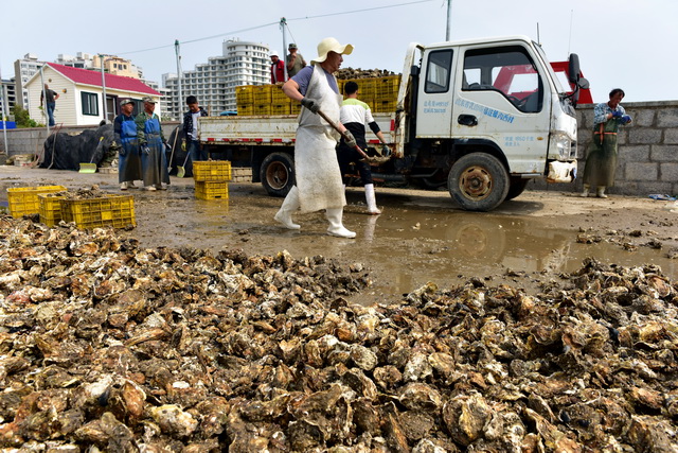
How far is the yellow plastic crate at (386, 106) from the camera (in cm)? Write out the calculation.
Edge pixels: (373, 107), (396, 106)
Real span ≈ 36.2 cm
Apparent span = sqrt((396 - 373)^2 + (107 - 106)^2) = 23 px
Focal length ≈ 490 px
Depth = focal length * real span / apparent span = 490 * 36.2 / 23 = 771.2 cm
